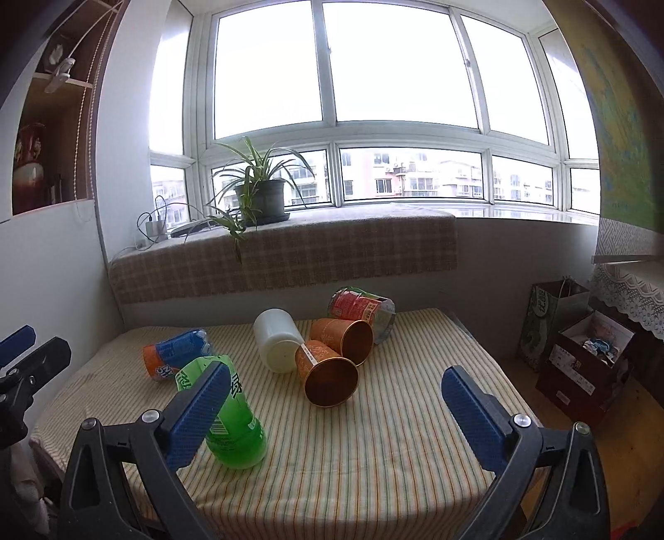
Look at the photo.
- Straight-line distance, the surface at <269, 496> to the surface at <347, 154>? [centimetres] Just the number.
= 135.0
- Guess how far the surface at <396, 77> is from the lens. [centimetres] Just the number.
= 103.1
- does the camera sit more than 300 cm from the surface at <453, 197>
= no
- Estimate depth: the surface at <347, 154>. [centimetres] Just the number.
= 118.6
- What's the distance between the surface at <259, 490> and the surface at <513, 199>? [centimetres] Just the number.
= 180.9
